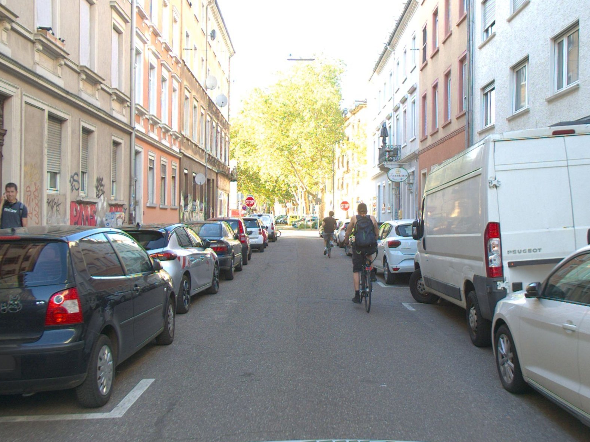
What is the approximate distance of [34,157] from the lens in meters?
13.6

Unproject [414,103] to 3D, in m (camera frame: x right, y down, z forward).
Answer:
(6.34, -6.00, 31.84)

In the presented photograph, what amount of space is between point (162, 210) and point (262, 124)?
161ft

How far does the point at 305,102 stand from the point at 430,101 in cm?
4821

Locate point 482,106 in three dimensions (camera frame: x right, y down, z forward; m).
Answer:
(6.21, -3.63, 19.72)

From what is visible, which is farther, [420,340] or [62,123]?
[62,123]

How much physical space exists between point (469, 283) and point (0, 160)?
9.53m

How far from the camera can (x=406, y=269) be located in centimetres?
1427

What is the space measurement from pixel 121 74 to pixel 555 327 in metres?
18.4

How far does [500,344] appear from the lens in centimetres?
601

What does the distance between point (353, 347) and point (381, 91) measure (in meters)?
38.9

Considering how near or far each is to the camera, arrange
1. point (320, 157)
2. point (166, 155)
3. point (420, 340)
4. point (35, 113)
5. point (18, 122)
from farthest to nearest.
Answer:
point (320, 157), point (166, 155), point (35, 113), point (18, 122), point (420, 340)

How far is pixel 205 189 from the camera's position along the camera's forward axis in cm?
3789

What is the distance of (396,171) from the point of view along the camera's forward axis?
105ft

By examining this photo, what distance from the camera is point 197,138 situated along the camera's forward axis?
35006 mm

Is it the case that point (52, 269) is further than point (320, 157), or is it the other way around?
point (320, 157)

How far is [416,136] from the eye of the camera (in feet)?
100

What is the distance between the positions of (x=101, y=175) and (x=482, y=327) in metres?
13.6

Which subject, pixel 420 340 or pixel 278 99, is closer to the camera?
pixel 420 340

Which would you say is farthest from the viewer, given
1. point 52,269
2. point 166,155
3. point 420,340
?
point 166,155

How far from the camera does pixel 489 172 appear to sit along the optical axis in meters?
6.83

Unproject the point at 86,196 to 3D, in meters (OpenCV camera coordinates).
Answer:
(-5.94, -0.68, 17.43)

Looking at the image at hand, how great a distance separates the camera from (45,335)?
4.68m
